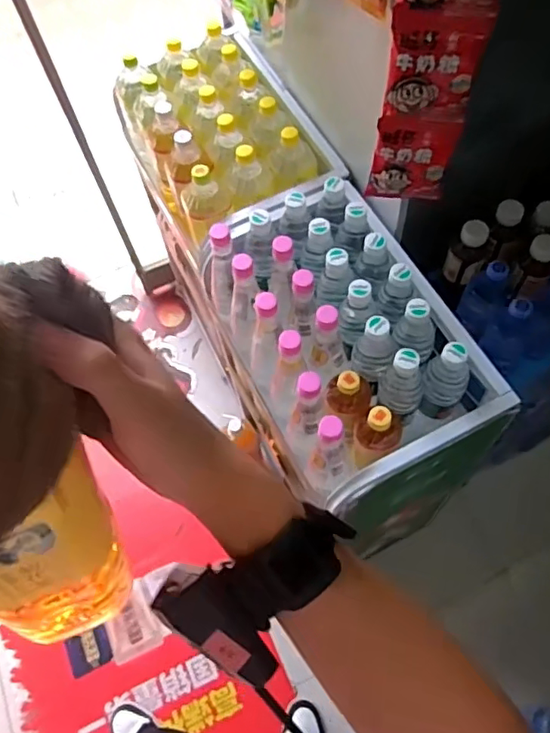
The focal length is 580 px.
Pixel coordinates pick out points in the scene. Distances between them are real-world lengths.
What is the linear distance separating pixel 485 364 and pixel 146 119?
29.63 inches

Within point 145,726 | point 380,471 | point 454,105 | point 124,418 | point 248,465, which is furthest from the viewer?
point 145,726

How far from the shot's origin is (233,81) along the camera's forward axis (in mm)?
1097

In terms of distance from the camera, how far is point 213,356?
173.6 cm

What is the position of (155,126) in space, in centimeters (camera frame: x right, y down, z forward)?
(-21.4, -42.8, 104.0)

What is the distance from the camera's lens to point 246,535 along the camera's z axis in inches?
11.46

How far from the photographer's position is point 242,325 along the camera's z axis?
95.0cm

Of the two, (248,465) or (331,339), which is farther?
(331,339)

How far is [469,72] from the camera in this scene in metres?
0.643

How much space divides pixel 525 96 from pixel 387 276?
14.43 inches

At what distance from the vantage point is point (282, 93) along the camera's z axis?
105.9cm

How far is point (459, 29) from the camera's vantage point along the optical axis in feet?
2.001

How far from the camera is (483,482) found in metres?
1.396

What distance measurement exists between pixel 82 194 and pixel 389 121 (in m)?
1.690

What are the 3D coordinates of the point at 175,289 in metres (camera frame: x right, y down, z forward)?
(-0.311, -0.240, 1.817)

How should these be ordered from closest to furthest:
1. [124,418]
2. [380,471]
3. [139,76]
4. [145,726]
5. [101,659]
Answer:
[124,418], [380,471], [139,76], [145,726], [101,659]

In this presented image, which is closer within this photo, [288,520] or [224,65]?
[288,520]

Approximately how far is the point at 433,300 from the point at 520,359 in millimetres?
199

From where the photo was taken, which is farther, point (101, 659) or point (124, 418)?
point (101, 659)

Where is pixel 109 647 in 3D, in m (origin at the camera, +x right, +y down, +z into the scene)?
(-0.395, 0.675, 1.375)

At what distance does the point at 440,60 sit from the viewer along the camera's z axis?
0.636 m

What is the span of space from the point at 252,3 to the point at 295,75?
14.0 cm

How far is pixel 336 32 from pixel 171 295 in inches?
39.42
